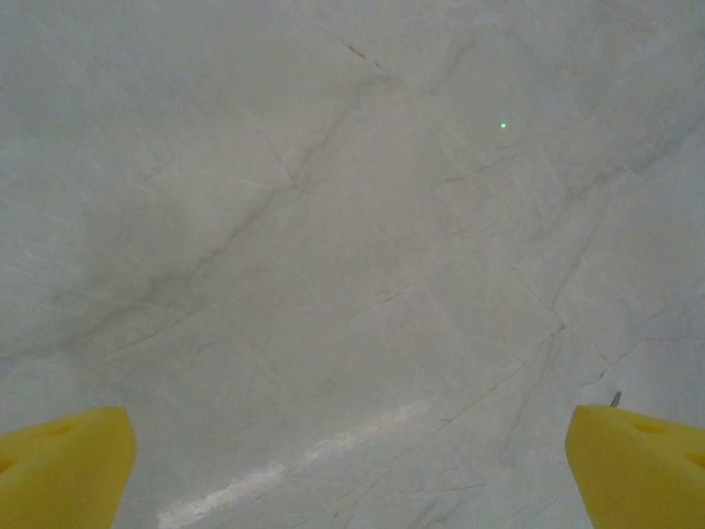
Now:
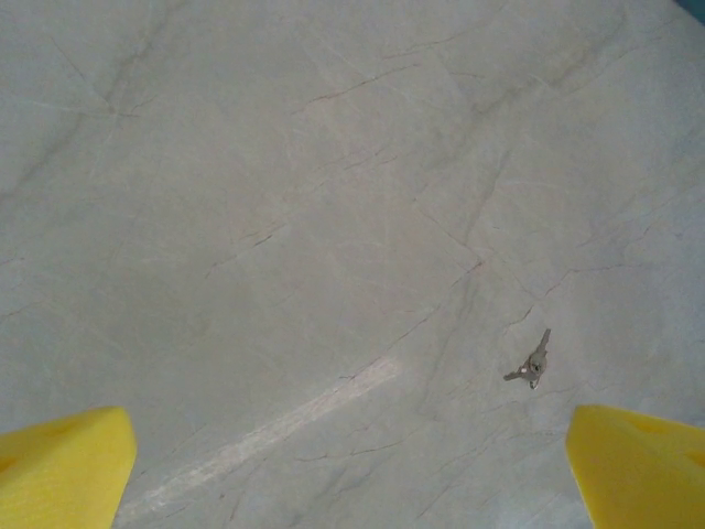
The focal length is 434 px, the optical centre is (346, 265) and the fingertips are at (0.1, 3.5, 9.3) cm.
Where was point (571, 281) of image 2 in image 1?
[642, 349]
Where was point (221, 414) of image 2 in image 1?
[344, 443]
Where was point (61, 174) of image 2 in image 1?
[255, 236]
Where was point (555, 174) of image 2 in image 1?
[634, 250]
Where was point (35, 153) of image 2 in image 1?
[240, 219]
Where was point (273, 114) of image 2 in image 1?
[411, 193]
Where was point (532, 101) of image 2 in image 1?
[618, 186]
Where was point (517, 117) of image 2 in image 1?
[604, 199]
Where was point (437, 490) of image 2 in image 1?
out of view
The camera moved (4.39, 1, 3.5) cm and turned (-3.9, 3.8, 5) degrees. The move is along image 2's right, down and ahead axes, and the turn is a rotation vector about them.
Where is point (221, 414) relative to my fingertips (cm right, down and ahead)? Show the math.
In image 1: (344, 443)
Lens distortion: small
Corrected for the turn = (344, 443) rotated by (3.9, -3.8, -5) degrees = (330, 410)
Disparity in x = 330 - 221 = 109 px
Pixels from centre = 330 - 346 = -16 px
Depth = (focal length * move right - pixels from centre * move ahead) / disparity = (434 * 4.39 - (-16) * 3.5) / 109 = (1905.26 - (-56)) / 109 = 1961.26 / 109 = 18.0 cm
Right of the camera = (x - centre x) * depth / focal length = (221 - 346) * 18.0 / 434 = -5.2 cm
Down from the camera = (y - centre y) * depth / focal length = (414 - 265) * 18.0 / 434 = 6.2 cm
From the fingertips = (right, down, depth) - fingertips = (-5.2, 6.2, 18.0) - (0.1, 3.5, 9.3) = (-5.3, 2.7, 8.7) cm
Between the fingers? no
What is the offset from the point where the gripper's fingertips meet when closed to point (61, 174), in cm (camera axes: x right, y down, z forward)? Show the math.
In image 1: (255, 236)
Lens distortion: small
Corrected for the turn = (255, 236) rotated by (3.9, -3.8, -5) degrees = (220, 215)
Disparity in x = 220 - 61 = 159 px
Pixels from centre = 220 - 346 = -126 px
Depth = (focal length * move right - pixels from centre * move ahead) / disparity = (434 * 4.39 - (-126) * 3.5) / 159 = (1905.26 - (-441)) / 159 = 2346.26 / 159 = 14.8 cm
Right of the camera ≈ -9.9 cm
Down from the camera ≈ -3.2 cm
From the fingertips = (right, down, depth) - fingertips = (-9.9, -3.2, 14.8) - (0.1, 3.5, 9.3) = (-10.0, -6.7, 5.5) cm
Between the fingers? no
